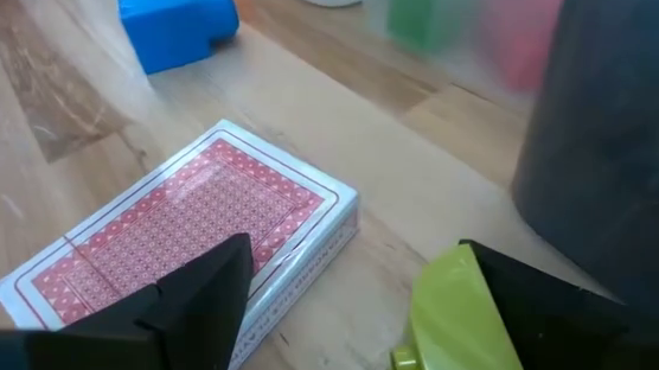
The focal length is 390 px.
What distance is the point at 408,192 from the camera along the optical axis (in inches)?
4.68

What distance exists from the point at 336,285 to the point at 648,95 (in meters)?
0.08

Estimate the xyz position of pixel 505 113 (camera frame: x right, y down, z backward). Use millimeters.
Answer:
(62, -25, -139)

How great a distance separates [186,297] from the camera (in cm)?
6.8

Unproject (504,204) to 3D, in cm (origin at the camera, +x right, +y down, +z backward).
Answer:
(5.1, 0.6, -11.5)

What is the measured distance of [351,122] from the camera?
0.455ft

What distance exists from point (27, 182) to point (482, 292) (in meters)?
0.14

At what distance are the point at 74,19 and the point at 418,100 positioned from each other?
0.18 metres

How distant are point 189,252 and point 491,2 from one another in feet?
0.50

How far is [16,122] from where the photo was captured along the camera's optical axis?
0.15 metres

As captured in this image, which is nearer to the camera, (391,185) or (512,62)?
(391,185)

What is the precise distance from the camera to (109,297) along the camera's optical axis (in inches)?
3.88

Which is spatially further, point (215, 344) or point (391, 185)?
point (391, 185)

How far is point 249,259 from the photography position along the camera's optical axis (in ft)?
0.29

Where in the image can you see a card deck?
(193, 229)

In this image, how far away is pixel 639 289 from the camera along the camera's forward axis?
10.2cm

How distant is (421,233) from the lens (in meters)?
0.11

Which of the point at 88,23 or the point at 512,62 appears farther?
the point at 88,23
